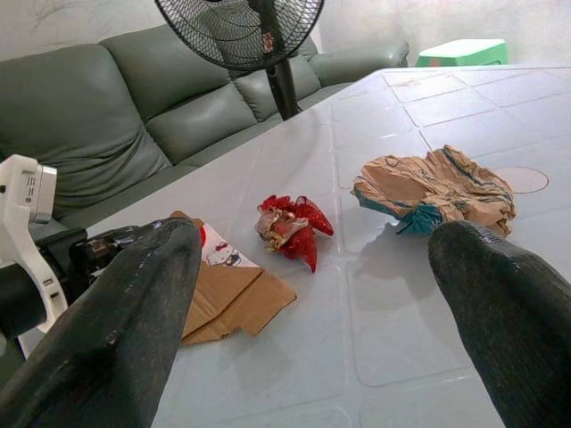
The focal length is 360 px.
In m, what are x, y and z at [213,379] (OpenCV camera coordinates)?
(-0.041, 0.104, 0.221)

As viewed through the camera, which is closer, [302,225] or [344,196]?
[302,225]

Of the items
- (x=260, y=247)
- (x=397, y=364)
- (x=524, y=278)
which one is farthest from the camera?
(x=260, y=247)

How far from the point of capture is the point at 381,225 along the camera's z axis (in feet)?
1.037

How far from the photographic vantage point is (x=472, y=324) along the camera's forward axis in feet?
0.266

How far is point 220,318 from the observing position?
263 millimetres

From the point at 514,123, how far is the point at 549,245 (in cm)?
23.7

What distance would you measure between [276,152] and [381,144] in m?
0.154

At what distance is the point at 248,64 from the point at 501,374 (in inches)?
33.47

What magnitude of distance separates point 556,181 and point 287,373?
281mm

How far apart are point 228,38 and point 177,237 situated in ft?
2.686

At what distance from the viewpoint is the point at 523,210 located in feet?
0.941

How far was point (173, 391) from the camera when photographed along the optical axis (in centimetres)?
22.0

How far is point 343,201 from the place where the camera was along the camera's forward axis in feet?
1.195

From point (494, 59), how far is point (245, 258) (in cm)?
139.3

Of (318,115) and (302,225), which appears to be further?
(318,115)

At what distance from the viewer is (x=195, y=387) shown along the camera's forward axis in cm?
21.9

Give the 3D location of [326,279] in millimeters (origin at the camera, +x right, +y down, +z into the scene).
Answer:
(34, 53, 273)

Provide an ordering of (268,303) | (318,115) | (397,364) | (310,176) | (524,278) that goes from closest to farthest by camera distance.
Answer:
1. (524,278)
2. (397,364)
3. (268,303)
4. (310,176)
5. (318,115)

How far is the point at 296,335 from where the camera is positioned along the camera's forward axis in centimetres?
23.4

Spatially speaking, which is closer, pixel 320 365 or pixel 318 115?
pixel 320 365

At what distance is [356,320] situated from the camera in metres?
0.233

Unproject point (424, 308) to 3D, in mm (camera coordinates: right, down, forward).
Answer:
(92, 63, 229)
